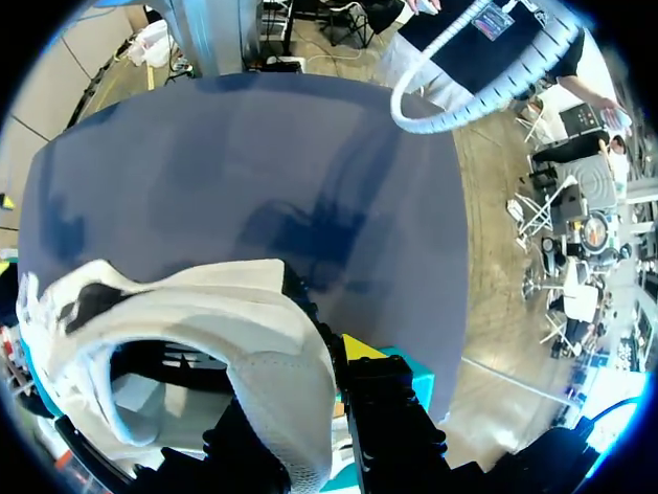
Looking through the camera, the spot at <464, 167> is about 1519 mm away.
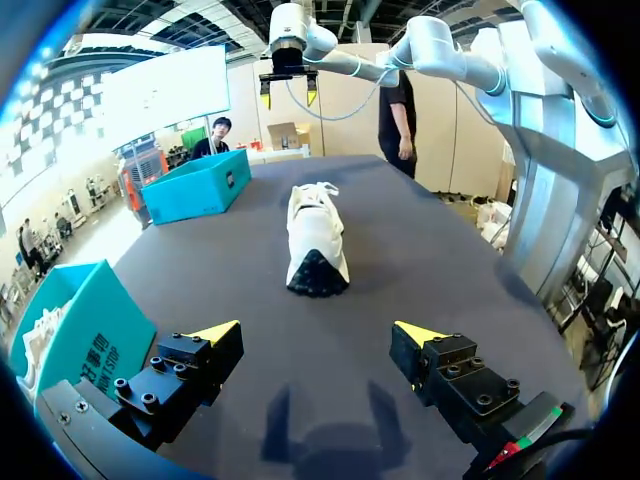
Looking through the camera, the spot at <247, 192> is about 709 mm away.
